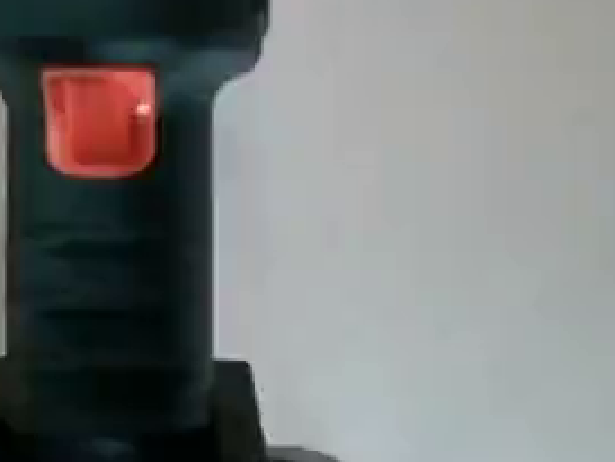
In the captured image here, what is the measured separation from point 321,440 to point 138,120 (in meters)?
0.518

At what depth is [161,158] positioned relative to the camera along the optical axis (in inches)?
4.54

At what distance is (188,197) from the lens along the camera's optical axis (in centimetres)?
12.1

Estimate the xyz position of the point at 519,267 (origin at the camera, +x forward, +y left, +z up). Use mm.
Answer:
(530, -119, -19)

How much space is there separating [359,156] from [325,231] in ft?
0.164

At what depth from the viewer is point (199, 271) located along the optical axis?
127 mm

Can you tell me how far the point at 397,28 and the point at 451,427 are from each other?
0.342 metres

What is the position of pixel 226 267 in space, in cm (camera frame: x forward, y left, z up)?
(46.0, 4.3, -1.8)

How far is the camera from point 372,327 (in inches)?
21.00

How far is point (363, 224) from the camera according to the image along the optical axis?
467mm

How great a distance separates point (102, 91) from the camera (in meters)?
0.107

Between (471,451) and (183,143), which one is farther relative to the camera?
(471,451)

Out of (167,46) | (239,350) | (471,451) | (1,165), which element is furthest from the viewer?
(471,451)

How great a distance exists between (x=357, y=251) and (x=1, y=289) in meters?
0.187

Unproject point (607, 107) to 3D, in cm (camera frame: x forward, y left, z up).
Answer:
(45.7, -14.7, 6.3)

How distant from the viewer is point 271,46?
1.218 ft

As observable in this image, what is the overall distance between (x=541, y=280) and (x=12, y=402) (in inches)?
17.93

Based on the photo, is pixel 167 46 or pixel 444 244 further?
pixel 444 244

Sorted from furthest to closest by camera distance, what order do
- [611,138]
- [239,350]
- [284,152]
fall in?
[239,350] > [611,138] > [284,152]

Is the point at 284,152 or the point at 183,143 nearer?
the point at 183,143

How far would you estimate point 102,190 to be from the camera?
113 mm

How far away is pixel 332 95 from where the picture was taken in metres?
0.401

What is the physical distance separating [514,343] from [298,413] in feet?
0.466
